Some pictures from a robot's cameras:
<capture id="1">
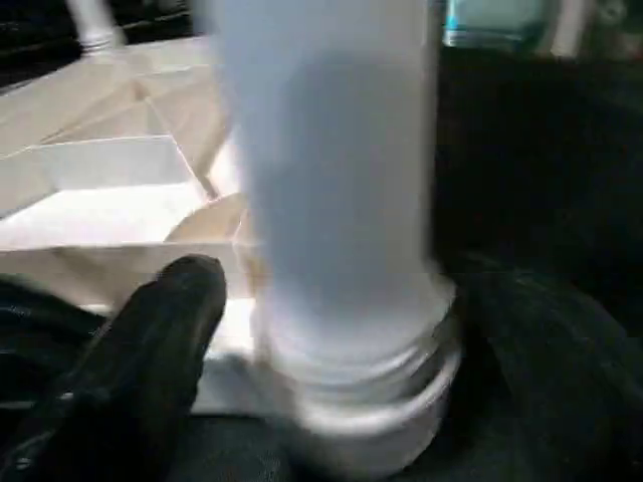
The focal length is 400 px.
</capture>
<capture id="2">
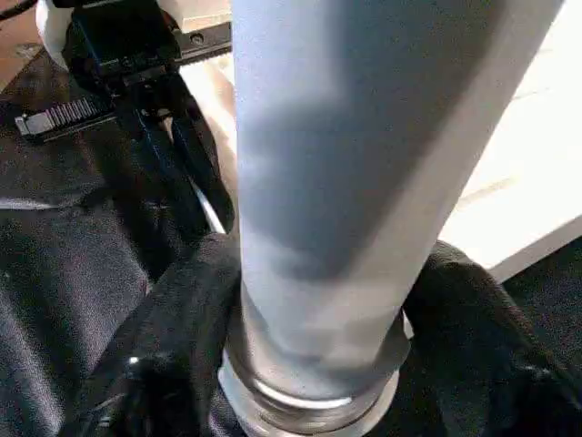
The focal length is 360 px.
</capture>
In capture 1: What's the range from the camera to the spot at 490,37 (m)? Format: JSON {"result_m": 1.43}
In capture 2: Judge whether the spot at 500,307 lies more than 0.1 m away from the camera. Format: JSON {"result": false}
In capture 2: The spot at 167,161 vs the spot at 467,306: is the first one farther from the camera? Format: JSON {"result": true}
